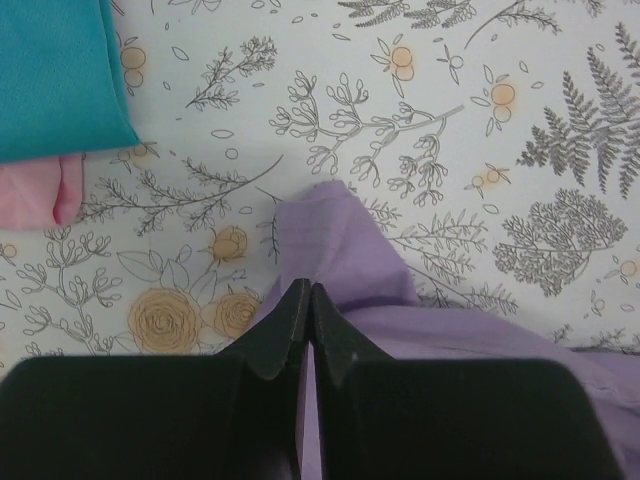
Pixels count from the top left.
viewer distance to the folded teal t-shirt located at (x=55, y=75): 14.8 centimetres
the folded teal t-shirt located at (x=55, y=75) → the point at (x=34, y=325) length: 13.6 centimetres
viewer distance to the point at (x=572, y=41): 20.6 centimetres
camera range to the point at (x=326, y=331): 9.4 centimetres
camera depth of the point at (x=182, y=143): 20.4 centimetres
direct distance the point at (x=182, y=143)–the point at (x=354, y=77): 9.6 centimetres
